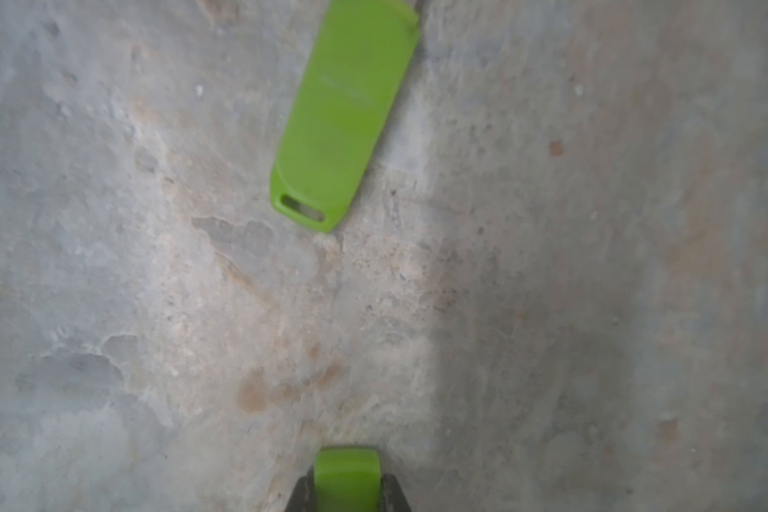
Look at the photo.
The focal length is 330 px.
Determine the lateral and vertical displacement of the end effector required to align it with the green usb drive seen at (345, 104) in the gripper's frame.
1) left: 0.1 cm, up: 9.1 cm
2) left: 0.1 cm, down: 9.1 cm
1)
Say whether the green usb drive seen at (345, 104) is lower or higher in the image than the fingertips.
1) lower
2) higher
2)
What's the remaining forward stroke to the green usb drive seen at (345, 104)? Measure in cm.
1.7 cm
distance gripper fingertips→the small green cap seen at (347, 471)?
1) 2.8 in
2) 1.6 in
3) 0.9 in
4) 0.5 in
4)
